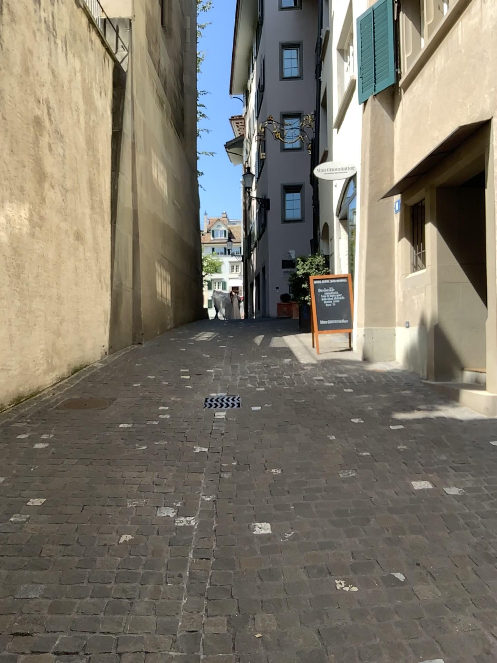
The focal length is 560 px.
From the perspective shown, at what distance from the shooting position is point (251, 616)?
84.8 inches

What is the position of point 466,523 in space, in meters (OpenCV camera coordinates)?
(1.09, 0.97, 2.81)

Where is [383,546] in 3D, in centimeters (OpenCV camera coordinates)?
(63, 102, 261)

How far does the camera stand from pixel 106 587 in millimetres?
2314

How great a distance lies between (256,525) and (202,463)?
3.15 feet

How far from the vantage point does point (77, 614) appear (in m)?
2.15

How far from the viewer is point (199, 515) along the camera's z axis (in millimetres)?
2990

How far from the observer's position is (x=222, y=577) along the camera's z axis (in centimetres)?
241

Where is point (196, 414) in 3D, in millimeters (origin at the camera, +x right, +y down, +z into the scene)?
(-463, 743, 4883)

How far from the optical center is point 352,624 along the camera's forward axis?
6.83 feet

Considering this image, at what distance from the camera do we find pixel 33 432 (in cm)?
432

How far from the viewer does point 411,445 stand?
3.94 meters

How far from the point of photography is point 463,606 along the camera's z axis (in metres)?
2.16

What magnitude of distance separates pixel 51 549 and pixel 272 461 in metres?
1.59

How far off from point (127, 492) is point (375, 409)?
2.46 m

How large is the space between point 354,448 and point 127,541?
6.08ft
